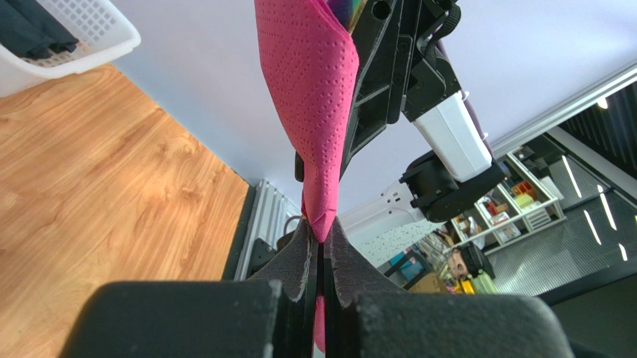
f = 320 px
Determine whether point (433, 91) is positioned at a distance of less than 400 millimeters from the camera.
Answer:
Yep
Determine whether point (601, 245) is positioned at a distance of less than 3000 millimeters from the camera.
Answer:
Nope
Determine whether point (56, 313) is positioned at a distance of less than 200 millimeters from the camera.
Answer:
Nope
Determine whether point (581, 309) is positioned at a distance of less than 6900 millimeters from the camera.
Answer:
Yep
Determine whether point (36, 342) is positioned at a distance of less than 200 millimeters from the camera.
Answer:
Nope
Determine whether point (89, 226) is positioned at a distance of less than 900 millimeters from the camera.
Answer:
Yep
